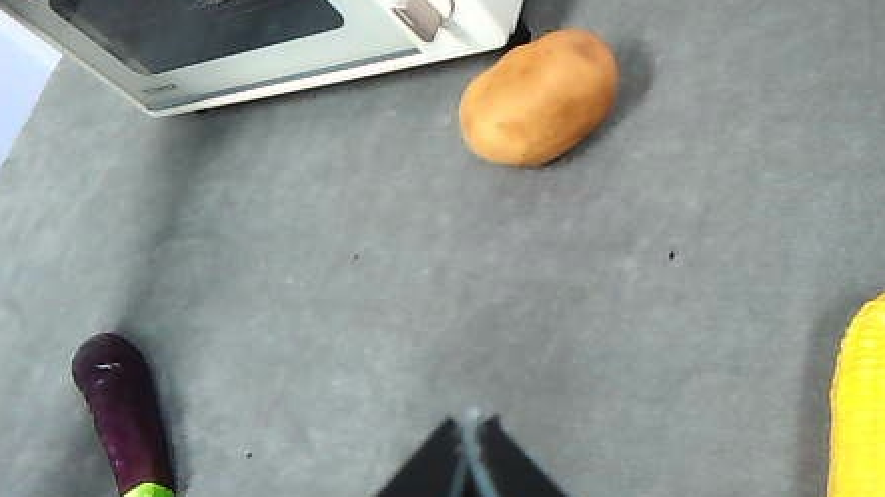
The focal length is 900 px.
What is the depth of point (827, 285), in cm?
39.6
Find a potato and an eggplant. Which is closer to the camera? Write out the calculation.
Potato: at (547, 95), depth ≈ 47.6 cm
Eggplant: at (111, 371), depth ≈ 59.4 cm
Compare the depths: 47.6 < 59.4
Closer: potato
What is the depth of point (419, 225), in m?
0.555
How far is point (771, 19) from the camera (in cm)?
48.1
